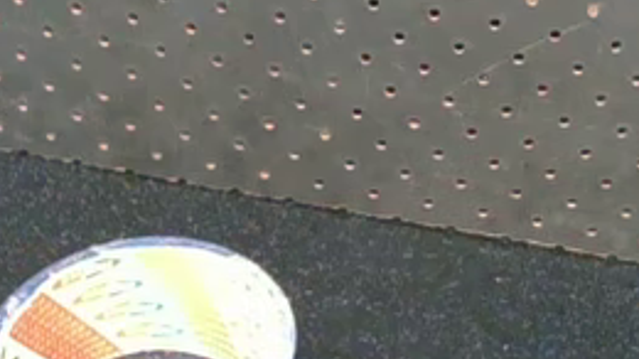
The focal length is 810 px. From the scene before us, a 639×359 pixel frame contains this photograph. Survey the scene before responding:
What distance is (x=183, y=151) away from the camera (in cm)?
38.8

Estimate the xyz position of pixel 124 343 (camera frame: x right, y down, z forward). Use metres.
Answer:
(-0.067, 0.057, 0.293)

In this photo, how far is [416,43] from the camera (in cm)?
33.7

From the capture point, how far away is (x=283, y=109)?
1.201 feet

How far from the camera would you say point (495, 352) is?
319mm

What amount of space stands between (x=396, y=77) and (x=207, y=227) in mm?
109

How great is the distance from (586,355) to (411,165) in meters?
0.11

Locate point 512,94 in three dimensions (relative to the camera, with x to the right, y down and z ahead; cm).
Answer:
(8.4, -3.7, 34.0)

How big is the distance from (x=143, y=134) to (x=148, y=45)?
0.150ft

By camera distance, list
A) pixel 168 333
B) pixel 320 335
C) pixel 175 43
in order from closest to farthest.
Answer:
pixel 168 333, pixel 320 335, pixel 175 43

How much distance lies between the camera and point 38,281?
0.26 meters

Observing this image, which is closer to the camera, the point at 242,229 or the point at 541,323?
the point at 541,323

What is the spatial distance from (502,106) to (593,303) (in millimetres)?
95

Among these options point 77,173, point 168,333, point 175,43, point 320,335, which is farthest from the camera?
point 77,173

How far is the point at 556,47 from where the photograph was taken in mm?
325

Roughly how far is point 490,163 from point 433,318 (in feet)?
0.25

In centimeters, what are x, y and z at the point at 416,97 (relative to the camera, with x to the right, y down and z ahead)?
(4.3, -3.6, 35.0)

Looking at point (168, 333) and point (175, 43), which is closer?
point (168, 333)

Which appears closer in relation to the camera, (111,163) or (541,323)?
(541,323)

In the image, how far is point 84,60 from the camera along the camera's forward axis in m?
0.37

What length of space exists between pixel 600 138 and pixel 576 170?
0.74 inches

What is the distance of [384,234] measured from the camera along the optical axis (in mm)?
375

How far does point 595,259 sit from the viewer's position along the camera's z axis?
0.37m
